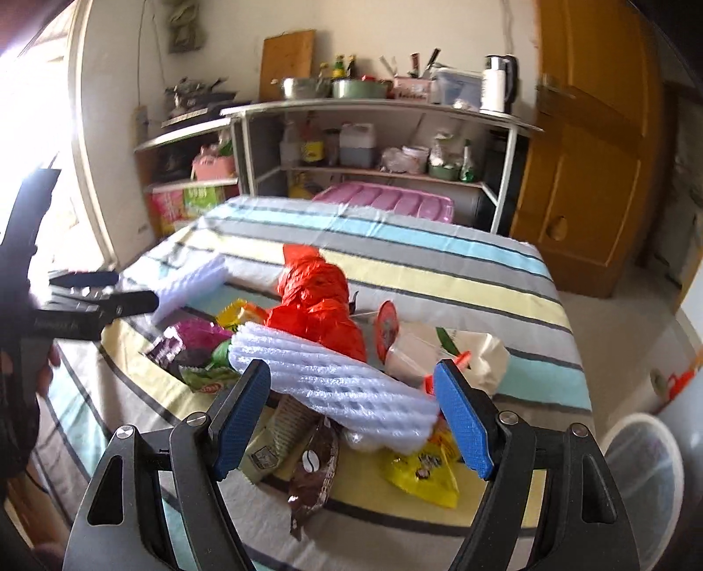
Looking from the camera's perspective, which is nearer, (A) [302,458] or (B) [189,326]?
(A) [302,458]

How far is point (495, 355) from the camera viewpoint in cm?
17.2

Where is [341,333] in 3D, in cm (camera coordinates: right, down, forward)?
(-0.5, 2.3, 16.1)

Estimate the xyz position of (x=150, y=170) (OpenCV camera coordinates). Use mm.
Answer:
(-1098, -692, 1076)

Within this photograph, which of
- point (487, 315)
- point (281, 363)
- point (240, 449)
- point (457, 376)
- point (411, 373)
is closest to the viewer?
point (240, 449)

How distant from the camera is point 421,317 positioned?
0.805 ft

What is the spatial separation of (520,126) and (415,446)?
1017mm

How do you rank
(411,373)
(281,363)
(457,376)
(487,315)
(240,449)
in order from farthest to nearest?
(487,315) → (411,373) → (281,363) → (457,376) → (240,449)

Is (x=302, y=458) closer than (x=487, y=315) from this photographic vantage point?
Yes

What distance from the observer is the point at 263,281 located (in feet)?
0.944

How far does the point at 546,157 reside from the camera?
76.4 centimetres

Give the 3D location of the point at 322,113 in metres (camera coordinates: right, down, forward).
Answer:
(-0.130, -0.879, 1.097)

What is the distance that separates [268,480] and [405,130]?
1406 mm

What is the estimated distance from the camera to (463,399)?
8.2 cm

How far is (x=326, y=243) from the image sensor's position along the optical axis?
0.352m

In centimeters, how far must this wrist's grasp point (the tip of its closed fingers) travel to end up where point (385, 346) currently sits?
5.4

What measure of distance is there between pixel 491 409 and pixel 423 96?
1.133 meters

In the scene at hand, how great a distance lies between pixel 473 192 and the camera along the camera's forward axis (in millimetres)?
1140

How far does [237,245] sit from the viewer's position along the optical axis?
0.353 m

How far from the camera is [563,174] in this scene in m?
0.773

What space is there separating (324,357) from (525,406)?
163 millimetres

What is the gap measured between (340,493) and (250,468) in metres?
0.054

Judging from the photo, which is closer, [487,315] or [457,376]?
[457,376]

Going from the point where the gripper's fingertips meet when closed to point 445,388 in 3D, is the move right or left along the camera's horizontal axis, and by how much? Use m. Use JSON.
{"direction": "right", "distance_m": 0.037}

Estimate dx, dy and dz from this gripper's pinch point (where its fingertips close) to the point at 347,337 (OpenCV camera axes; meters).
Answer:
(-0.002, -0.011, 0.033)

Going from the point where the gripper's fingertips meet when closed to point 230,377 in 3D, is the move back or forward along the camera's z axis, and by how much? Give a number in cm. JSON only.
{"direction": "forward", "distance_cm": 2.8}

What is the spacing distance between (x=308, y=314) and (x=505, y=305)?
213 mm
